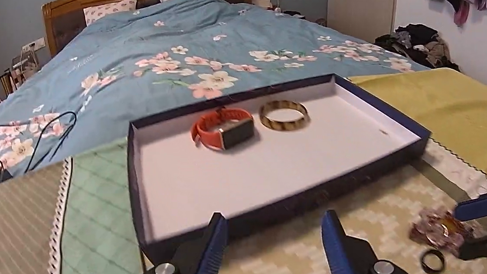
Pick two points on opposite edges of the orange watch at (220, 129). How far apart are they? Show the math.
Physical span ≈ 7.6 cm
Endpoints: (192, 140), (253, 118)
Span in the image = √((253 − 192)² + (140 − 118)²) = 65 px
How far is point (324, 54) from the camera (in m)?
0.87
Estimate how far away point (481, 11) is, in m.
1.09
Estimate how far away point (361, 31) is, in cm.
218.5
